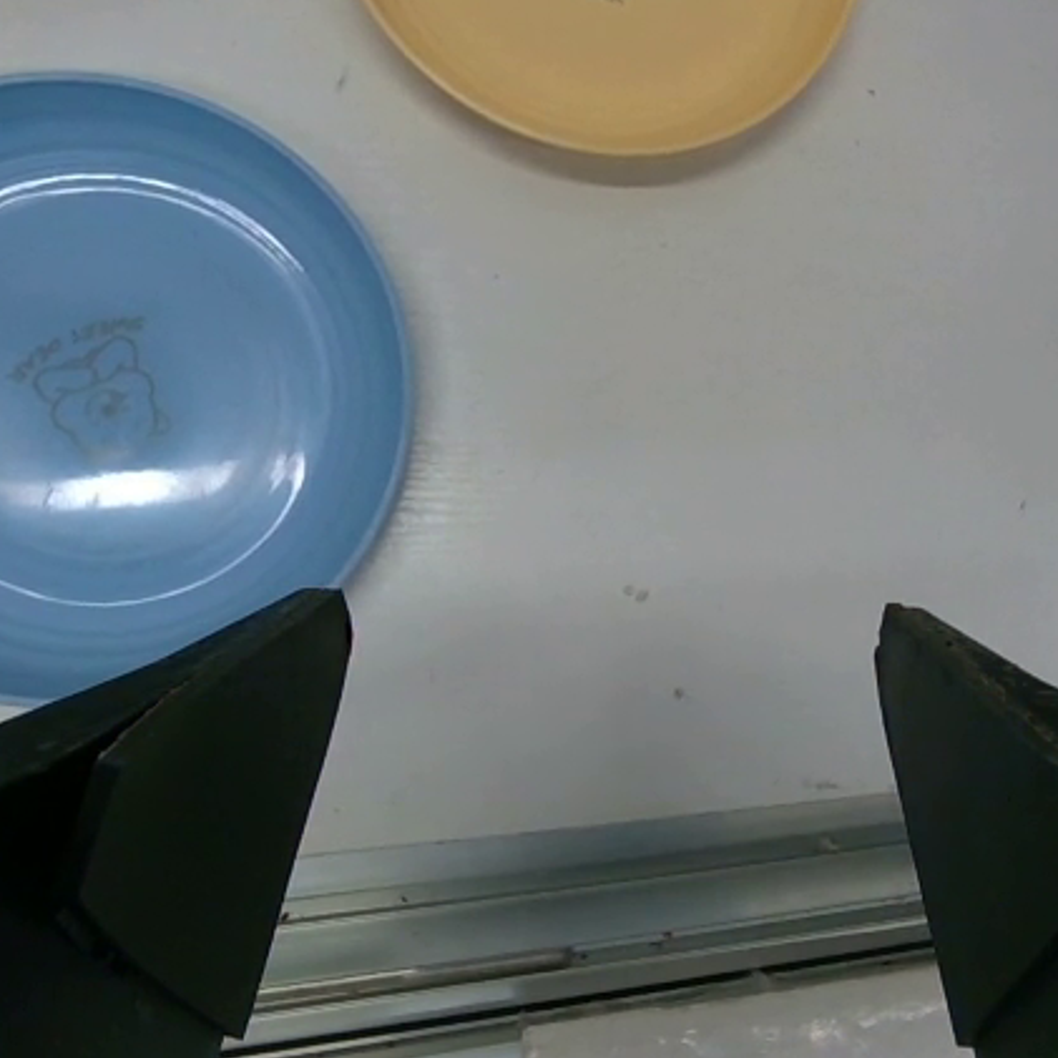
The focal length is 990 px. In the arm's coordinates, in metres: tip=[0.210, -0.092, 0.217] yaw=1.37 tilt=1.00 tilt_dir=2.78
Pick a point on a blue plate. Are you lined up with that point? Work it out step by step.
Blue plate: pixel (129, 375)
Where the gripper would land if it went straight down: (489, 609)
Offset right in the image ≈ -0.120 m
Offset up in the image ≈ 0.075 m
Image right, in the arm's axes = (cos(yaw), sin(yaw)) = (cos(1.37), sin(1.37)) = (0.199, 0.980)
Image up, in the arm's axes = (-sin(yaw), cos(yaw)) = (-0.980, 0.199)
Move = offset right · image right + offset up · image up = -0.120 · (0.199, 0.980) + 0.075 · (-0.980, 0.199) = (-0.097, -0.103) m
Goal = tip + move = (0.210, -0.092) + (-0.097, -0.103) = (0.113, -0.195) m
Distance to move = √((-0.097)² + (-0.103)²) = 0.141 m
Lined up (within 0.02 m)? 0.141 ≥ 0.02, so no
